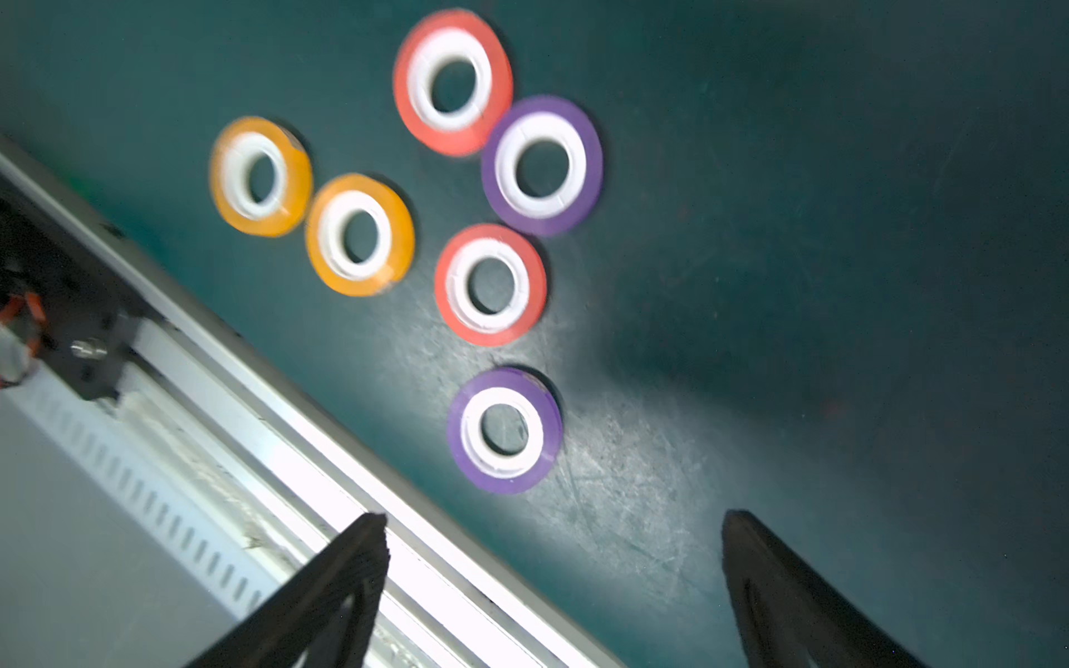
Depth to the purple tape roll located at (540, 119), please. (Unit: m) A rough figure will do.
0.17 metres

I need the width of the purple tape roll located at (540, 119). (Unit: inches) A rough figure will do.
2 inches

